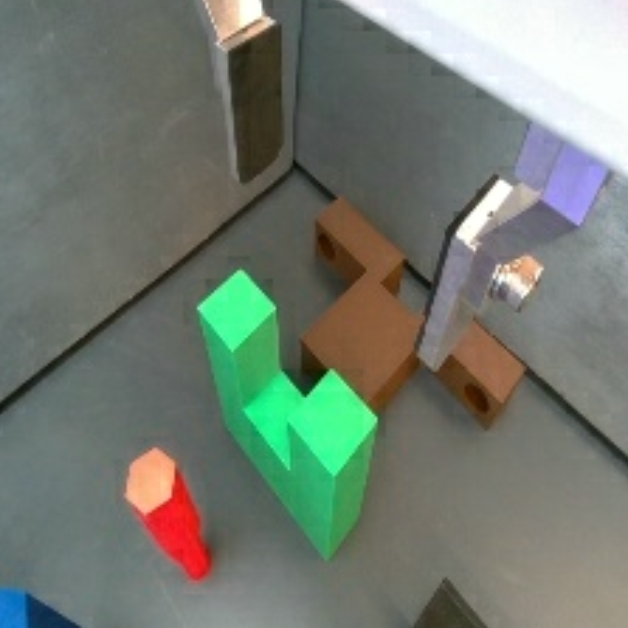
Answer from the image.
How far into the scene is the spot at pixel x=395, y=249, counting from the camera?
0.352 m
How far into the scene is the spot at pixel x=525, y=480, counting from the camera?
0.293 m
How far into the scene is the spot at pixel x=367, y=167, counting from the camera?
0.385 m
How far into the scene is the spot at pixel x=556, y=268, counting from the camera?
0.302 m
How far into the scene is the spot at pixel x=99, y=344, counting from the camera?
0.342 m
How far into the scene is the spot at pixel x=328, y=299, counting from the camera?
0.366 m
